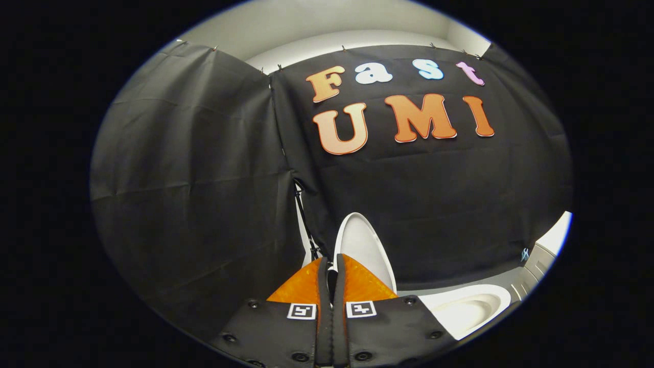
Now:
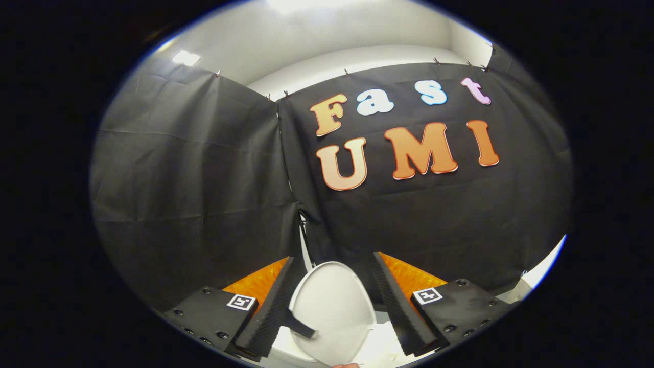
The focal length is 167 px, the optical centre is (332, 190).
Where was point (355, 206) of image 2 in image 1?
[355, 171]
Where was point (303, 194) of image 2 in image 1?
[298, 162]
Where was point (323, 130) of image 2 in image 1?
[320, 96]
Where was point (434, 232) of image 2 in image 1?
[437, 198]
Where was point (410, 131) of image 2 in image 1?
[409, 99]
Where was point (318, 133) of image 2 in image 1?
[314, 99]
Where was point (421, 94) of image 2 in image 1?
[418, 69]
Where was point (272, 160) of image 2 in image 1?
[264, 128]
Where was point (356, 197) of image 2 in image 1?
[356, 161]
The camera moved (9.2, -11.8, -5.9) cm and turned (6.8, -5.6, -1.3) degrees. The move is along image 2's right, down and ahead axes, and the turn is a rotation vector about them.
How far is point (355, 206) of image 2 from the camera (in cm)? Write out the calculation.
Same point in image 1: (355, 171)
Lens distortion: small
Corrected for the turn = (355, 171) rotated by (-6.8, 5.6, 1.3) degrees = (372, 191)
Parallax in x = 372 - 355 = 17 px
Pixels from centre = 372 - 332 = 40 px
Depth = (focal length × move right - pixels from centre × move ahead) / parallax = (167 × 9.2 - 40 × (-5.9)) / 17 = (1536.4 - (-236)) / 17 = 1772.4 / 17 = 104.3 cm
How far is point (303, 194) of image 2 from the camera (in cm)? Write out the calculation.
Same point in image 1: (298, 162)
Lens distortion: small
Corrected for the turn = (298, 162) rotated by (-6.8, 5.6, 1.3) degrees = (315, 182)
Parallax in x = 315 - 303 = 12 px
Pixels from centre = 315 - 332 = -17 px
Depth = (focal length × move right - pixels from centre × move ahead) / parallax = (167 × 9.2 - (-17) × (-5.9)) / 12 = (1536.4 - 100.3) / 12 = 1436.1 / 12 = 119.7 cm
